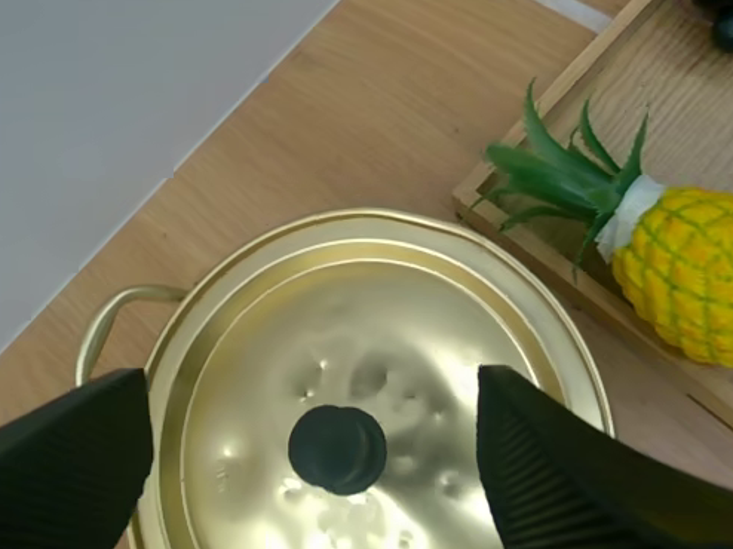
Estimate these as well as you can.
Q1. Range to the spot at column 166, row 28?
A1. Looks like 27.4 centimetres.

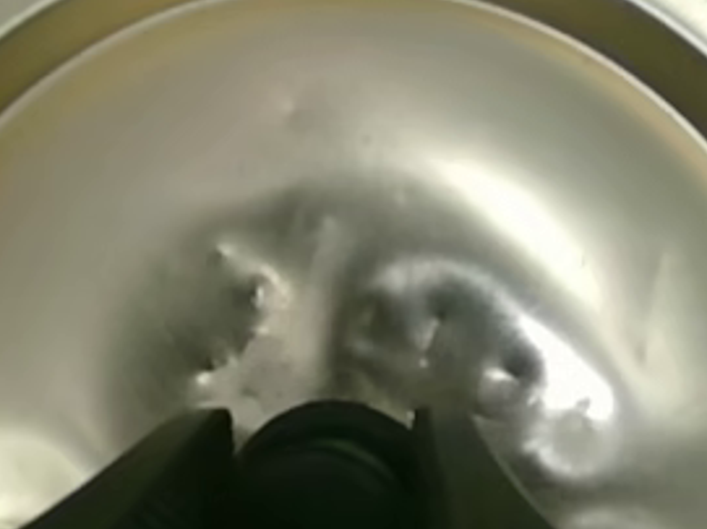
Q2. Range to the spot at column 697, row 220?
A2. Looks like 13.9 centimetres.

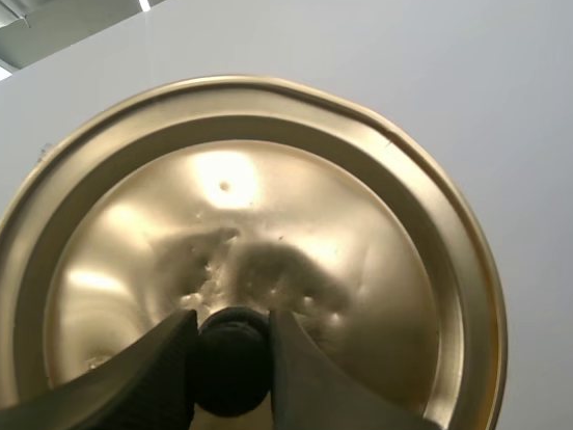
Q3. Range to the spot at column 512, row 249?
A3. Looks like 30.5 centimetres.

